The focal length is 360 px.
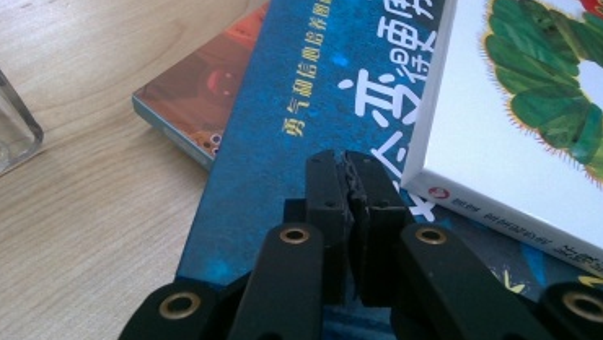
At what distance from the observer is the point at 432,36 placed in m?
0.165

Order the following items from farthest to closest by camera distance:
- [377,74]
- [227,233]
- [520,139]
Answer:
[377,74] > [520,139] > [227,233]

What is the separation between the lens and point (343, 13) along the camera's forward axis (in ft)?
0.521

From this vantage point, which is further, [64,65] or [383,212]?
[64,65]

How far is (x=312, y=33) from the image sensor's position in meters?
0.149

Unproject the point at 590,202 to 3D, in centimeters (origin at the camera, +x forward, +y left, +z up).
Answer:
(11.7, -9.7, -1.1)

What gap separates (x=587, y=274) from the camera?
0.357 feet

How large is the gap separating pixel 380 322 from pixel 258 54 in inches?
4.07

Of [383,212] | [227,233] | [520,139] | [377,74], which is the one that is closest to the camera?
[383,212]

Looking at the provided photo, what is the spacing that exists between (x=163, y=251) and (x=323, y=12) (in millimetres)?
119

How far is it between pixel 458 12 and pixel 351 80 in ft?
0.209

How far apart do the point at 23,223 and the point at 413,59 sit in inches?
6.33

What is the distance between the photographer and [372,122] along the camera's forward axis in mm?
132

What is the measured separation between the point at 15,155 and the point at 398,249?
0.447 ft

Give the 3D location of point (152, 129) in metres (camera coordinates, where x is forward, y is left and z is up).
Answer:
(0.145, 0.061, 0.017)

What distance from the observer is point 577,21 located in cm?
17.6

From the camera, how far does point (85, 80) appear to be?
0.149m

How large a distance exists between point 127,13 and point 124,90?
0.047 meters

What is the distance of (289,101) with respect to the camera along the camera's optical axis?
0.424ft

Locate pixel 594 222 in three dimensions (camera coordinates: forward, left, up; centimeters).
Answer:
(11.3, -9.5, -1.7)

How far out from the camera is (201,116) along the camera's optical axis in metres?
0.128

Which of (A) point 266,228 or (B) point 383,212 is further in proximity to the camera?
(A) point 266,228
